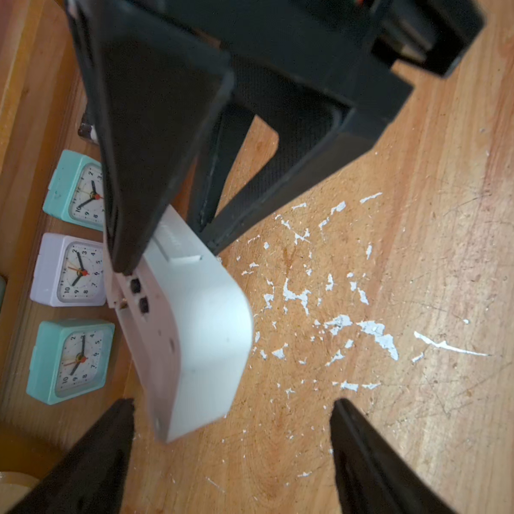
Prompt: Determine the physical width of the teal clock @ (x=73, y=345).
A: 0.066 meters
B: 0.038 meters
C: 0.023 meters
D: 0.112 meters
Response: A: 0.066 meters

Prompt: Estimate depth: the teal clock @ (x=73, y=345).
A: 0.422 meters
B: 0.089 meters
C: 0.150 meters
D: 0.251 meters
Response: D: 0.251 meters

